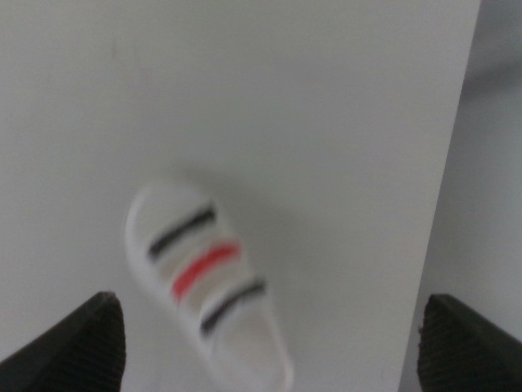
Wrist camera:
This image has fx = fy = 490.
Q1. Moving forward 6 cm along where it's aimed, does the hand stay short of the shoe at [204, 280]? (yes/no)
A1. yes

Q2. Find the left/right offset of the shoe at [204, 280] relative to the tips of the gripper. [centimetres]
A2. 2.6 cm left

